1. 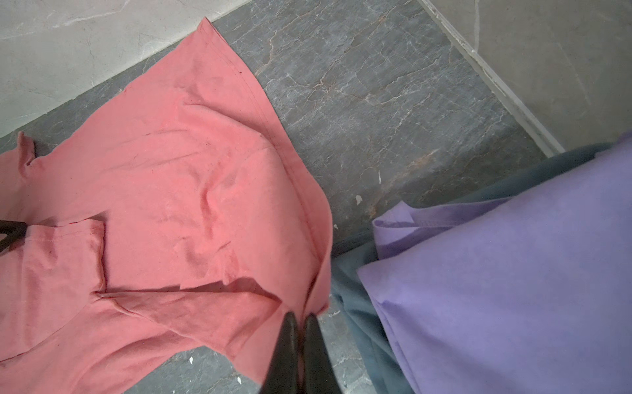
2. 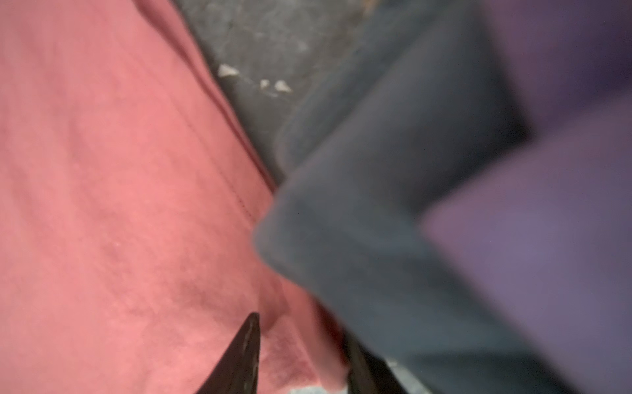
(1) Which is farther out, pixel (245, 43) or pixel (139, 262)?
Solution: Pixel (139, 262).
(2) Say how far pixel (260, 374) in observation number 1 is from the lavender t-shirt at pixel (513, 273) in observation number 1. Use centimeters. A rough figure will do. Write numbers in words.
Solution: Nineteen centimetres.
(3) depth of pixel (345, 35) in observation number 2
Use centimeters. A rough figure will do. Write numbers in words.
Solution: Eight centimetres.
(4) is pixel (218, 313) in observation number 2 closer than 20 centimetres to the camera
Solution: Yes.
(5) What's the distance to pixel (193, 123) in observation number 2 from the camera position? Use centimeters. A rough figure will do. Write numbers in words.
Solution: Ten centimetres.
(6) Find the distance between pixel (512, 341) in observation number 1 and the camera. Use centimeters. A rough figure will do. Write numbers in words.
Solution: Thirteen centimetres.
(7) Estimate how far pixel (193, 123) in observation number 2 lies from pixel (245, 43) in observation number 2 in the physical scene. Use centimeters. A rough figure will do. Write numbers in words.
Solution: Four centimetres.
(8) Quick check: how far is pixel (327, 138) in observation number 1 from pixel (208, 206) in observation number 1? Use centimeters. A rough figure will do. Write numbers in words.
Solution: Seventeen centimetres.
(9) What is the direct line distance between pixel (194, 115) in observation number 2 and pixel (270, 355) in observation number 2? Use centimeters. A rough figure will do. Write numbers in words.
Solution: Ten centimetres.
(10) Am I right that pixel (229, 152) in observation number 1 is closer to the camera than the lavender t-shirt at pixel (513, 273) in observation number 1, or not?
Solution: No.
